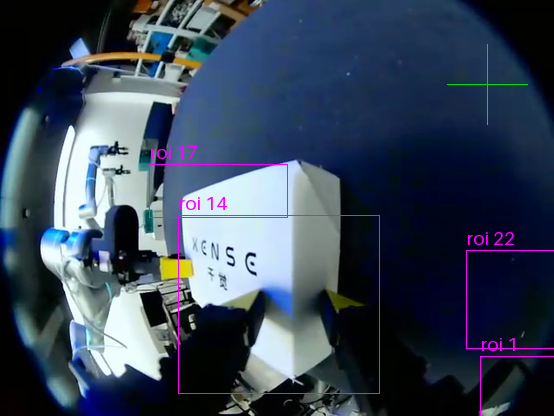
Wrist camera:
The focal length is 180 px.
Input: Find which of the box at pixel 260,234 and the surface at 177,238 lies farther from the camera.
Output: I think the surface at 177,238.
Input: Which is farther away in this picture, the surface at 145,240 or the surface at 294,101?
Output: That's the surface at 145,240.
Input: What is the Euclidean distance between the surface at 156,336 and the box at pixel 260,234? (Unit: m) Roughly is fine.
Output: It's about 3.53 meters.
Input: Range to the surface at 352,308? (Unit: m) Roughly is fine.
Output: Looks like 0.08 meters.
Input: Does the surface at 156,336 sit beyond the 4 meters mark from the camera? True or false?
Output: False
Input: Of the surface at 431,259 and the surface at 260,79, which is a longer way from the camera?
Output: That's the surface at 260,79.
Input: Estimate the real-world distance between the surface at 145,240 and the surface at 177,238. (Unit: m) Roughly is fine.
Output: Just about 2.66 meters.
